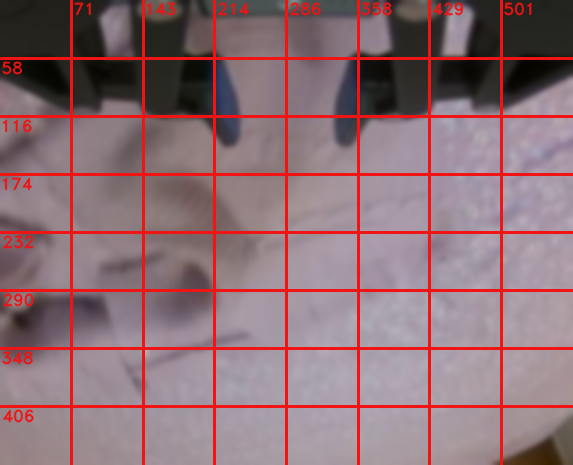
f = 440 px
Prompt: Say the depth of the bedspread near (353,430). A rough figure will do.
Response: 61cm.

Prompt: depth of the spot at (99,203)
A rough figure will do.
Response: 22cm.

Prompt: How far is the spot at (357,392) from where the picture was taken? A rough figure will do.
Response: 51cm.

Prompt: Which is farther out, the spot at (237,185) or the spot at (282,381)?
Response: The spot at (282,381).

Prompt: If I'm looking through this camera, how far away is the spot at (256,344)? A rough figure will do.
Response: 38cm.

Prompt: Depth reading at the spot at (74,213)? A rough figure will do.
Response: 23cm.

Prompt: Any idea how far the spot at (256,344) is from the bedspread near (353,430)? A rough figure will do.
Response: 33cm.

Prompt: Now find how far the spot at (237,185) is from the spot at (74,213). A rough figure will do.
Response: 10cm.

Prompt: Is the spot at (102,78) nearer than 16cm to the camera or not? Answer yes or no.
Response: Yes.

